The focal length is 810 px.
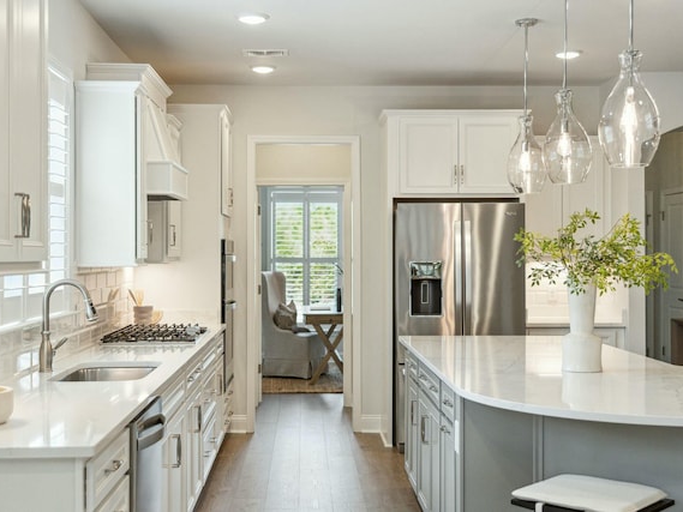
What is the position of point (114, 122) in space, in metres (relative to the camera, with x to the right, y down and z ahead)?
(-1.19, -0.70, 4.27)

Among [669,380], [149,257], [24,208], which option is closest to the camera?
[24,208]

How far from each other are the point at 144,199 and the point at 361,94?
103 inches

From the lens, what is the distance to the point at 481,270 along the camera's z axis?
578 cm

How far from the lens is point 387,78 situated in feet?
20.3

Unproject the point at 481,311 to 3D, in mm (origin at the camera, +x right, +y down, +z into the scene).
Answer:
(994, 391, 5784)

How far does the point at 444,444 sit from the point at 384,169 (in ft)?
9.73

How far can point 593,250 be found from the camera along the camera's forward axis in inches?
134

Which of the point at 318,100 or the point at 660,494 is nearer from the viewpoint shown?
the point at 660,494

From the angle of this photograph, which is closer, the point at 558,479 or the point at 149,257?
the point at 558,479

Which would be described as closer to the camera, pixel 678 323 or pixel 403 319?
pixel 403 319

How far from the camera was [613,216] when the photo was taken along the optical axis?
626 centimetres

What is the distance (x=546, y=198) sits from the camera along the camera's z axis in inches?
245

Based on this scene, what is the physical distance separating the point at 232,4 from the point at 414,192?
216 centimetres

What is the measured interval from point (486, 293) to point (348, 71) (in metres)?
1.89

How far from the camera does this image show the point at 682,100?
6.12 meters

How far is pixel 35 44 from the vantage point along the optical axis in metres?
2.71

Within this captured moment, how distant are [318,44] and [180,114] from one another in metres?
1.23

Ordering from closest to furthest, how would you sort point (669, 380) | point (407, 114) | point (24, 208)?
point (24, 208) → point (669, 380) → point (407, 114)

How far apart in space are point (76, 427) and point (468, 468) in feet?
5.22

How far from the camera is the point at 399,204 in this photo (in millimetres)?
5862

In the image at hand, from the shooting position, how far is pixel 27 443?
7.35ft

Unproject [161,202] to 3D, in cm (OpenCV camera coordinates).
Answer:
(-113, -34, 511)
